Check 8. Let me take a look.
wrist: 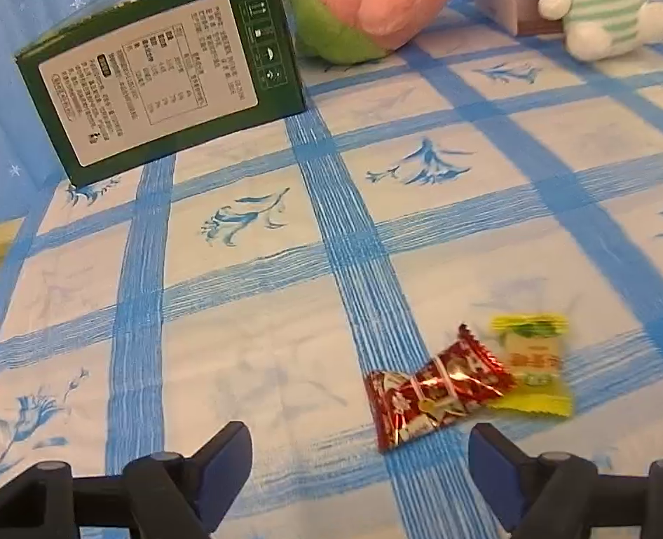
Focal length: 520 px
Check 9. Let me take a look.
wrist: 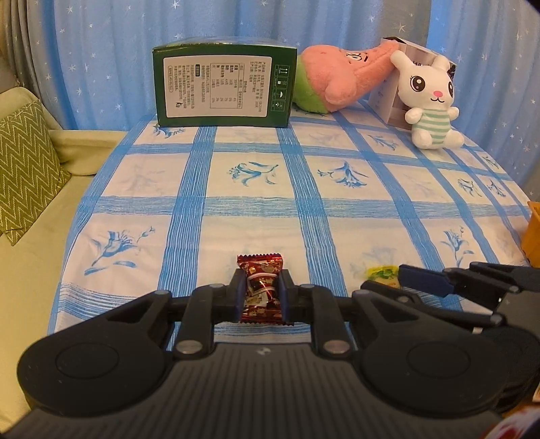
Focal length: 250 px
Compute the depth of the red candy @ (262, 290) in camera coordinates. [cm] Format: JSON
{"value_cm": 14.6}
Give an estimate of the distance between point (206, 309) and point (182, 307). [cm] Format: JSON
{"value_cm": 1.6}
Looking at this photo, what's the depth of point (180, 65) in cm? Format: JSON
{"value_cm": 29.5}
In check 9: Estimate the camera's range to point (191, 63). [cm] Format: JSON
{"value_cm": 29.7}
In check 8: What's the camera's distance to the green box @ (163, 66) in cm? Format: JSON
{"value_cm": 35.8}
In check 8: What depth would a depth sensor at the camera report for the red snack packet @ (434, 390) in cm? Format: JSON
{"value_cm": 18.6}
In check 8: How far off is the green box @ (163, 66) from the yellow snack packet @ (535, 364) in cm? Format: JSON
{"value_cm": 32.7}
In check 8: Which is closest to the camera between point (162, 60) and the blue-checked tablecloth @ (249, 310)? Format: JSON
{"value": "blue-checked tablecloth @ (249, 310)"}
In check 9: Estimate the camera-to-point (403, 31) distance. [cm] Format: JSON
{"value_cm": 44.8}
